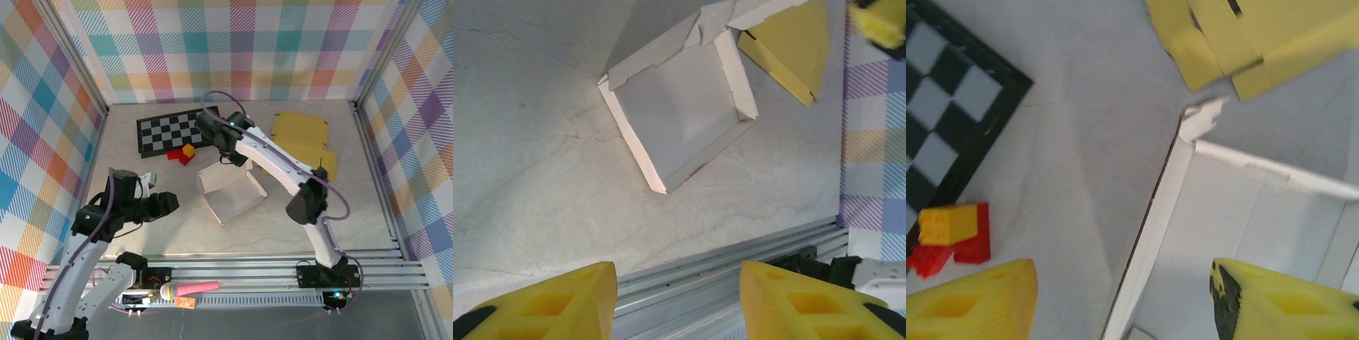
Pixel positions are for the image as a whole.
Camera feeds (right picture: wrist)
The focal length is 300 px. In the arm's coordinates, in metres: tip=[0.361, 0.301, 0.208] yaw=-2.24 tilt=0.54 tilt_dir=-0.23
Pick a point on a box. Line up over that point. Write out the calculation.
Box: at (1242, 32)
Going straight down, the gripper lands at: (1174, 204)
Offset right in the picture ≈ 0.063 m
Offset up in the picture ≈ 0.146 m
Picture right, in the arm's axes = (cos(yaw), sin(yaw)) = (cos(-2.24), sin(-2.24)) = (-0.620, -0.784)
Picture up, in the arm's axes = (-sin(yaw), cos(yaw)) = (0.784, -0.620)
Move = offset right × picture right + offset up × picture up = 0.063 × (-0.620, -0.784) + 0.146 × (0.784, -0.620) = (0.075, -0.140) m
New position = tip + move = (0.361, 0.301) + (0.075, -0.140) = (0.436, 0.161) m
Length of the move = √(0.075² + (-0.140)²) = 0.159 m
Lined up to begin with (within 0.02 m)? 0.159 ≥ 0.02, so no
